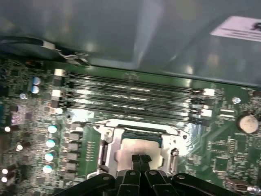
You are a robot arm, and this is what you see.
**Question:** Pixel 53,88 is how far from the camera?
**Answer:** 15.5 cm

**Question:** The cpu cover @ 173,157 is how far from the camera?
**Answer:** 16.9 cm

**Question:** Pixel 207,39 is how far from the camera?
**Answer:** 7.9 cm

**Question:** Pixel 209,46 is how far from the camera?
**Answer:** 8.6 cm

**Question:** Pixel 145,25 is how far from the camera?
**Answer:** 7.7 cm

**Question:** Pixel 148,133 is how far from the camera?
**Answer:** 16.9 cm

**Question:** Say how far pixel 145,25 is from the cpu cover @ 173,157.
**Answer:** 13.8 cm

